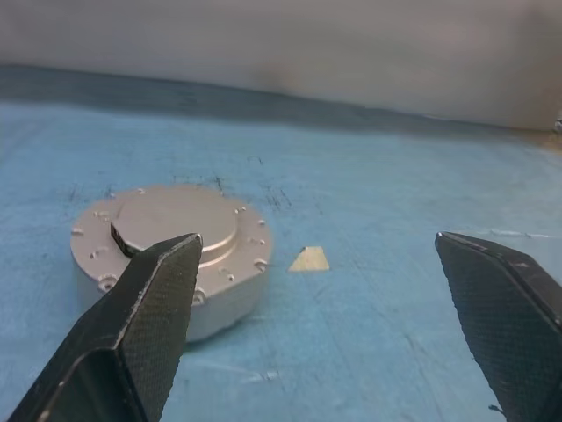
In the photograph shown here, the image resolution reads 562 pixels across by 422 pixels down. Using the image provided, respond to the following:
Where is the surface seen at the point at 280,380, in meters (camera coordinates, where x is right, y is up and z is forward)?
(-0.001, -0.074, 0.151)

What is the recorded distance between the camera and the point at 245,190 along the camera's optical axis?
0.304 metres

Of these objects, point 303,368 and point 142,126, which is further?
point 142,126

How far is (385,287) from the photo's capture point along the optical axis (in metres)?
0.218

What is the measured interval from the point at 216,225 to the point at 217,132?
10.68 inches

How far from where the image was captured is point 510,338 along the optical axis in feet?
0.235

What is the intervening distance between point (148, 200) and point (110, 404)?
0.136 meters

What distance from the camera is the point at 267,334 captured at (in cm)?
17.1

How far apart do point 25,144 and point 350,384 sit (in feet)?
1.114

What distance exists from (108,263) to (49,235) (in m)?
0.089

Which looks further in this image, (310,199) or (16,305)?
(310,199)

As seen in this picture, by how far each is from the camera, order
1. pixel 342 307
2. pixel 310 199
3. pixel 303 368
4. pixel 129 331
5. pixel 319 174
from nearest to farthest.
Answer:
pixel 129 331 → pixel 303 368 → pixel 342 307 → pixel 310 199 → pixel 319 174

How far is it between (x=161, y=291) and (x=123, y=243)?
0.093 metres

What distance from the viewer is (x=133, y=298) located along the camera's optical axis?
0.221ft

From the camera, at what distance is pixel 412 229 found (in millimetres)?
291

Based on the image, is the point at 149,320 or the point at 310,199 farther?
the point at 310,199

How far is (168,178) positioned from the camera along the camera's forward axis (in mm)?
301

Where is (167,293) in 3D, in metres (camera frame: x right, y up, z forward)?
(-0.026, -0.018, 0.078)

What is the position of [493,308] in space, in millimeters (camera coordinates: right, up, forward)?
(48, -22, 78)

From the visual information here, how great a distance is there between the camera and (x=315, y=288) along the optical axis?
0.207 meters

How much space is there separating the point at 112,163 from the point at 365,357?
10.47 inches

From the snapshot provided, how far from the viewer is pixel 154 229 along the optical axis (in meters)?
0.164

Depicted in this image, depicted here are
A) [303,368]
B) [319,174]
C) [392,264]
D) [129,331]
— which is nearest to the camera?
[129,331]
